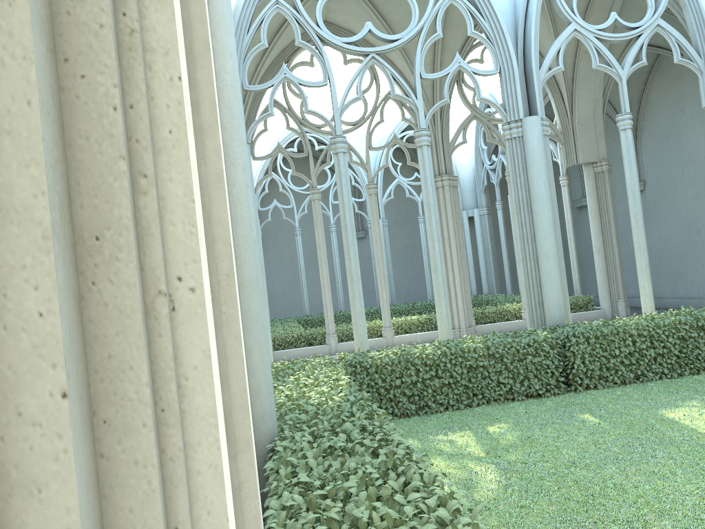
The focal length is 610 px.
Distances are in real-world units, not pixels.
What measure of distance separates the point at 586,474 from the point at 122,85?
18.1 feet

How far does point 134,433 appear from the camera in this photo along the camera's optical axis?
397 millimetres

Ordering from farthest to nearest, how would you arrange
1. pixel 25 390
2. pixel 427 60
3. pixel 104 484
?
1. pixel 427 60
2. pixel 104 484
3. pixel 25 390

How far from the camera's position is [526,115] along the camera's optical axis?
9.52 meters

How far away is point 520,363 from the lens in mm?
8096

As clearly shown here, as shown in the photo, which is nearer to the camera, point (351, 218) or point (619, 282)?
point (351, 218)

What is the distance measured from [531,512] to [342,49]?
22.7ft

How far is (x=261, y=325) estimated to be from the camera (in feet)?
13.7

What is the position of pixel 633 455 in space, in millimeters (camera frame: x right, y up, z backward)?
(2510, -1705, -5450)

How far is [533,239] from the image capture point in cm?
926

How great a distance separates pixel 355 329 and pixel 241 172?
510cm

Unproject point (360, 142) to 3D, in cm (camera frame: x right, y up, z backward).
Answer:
(31, 470, -2363)

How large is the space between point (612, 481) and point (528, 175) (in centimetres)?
537

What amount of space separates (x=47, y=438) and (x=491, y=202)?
28.0 meters

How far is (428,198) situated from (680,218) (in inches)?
485

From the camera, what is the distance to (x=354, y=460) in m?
3.48

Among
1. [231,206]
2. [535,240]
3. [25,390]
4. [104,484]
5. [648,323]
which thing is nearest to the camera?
[25,390]

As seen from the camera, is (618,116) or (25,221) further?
(618,116)

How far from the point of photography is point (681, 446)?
18.2ft

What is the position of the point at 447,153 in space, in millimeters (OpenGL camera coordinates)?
(2190, 2554, -14024)

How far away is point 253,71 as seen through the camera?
12.9 meters

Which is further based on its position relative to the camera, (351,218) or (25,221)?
(351,218)

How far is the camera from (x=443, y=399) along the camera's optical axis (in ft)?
26.6
